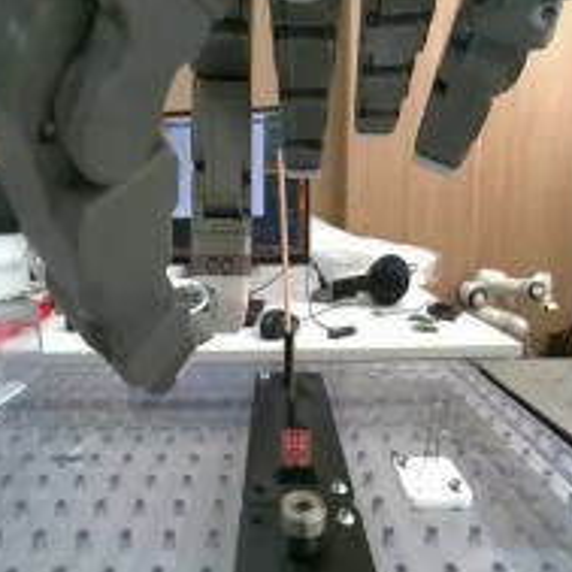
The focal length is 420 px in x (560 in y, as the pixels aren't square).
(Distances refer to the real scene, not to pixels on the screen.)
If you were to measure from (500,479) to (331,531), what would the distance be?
0.13 metres

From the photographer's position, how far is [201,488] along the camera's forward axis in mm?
270

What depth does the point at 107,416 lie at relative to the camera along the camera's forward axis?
1.192ft

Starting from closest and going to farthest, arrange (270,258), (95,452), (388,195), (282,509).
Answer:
(282,509), (95,452), (270,258), (388,195)

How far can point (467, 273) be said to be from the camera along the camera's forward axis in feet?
8.76

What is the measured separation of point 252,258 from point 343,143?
1.73 meters

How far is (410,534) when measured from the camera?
0.23 m

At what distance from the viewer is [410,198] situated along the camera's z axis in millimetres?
2581

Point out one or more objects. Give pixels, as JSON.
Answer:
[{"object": "nut", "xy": [195, 301]}]

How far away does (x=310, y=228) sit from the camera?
1087 millimetres

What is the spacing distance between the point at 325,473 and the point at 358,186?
2385 millimetres

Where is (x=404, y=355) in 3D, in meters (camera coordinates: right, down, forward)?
(0.219, 0.097, 0.776)

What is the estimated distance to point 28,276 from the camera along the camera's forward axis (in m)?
1.33

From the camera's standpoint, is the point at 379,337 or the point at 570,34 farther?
the point at 570,34

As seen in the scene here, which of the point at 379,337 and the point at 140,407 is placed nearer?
the point at 140,407

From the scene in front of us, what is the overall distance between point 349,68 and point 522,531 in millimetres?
2566

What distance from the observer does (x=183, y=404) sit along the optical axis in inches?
15.21

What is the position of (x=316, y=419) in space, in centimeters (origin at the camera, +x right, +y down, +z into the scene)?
(2.4, 8.1, 33.8)
